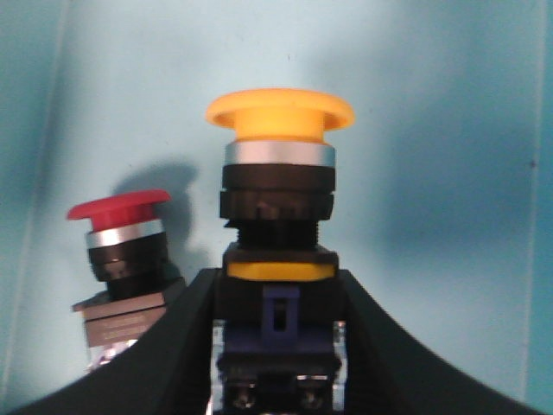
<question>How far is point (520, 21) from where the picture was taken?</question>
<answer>7.9 in</answer>
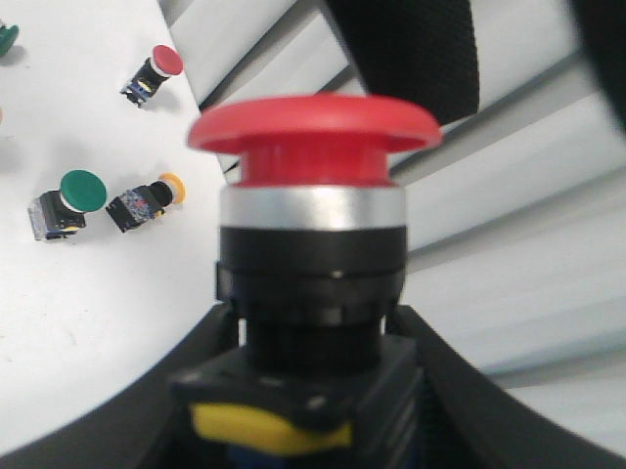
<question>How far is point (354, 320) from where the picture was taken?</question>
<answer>3.0 in</answer>
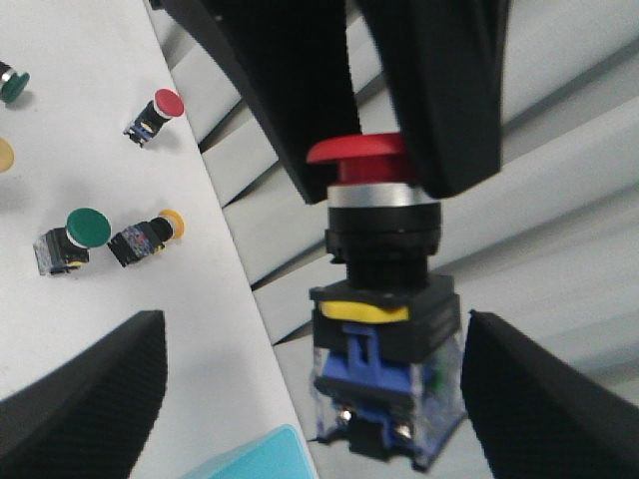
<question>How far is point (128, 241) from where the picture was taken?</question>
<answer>20.3 in</answer>
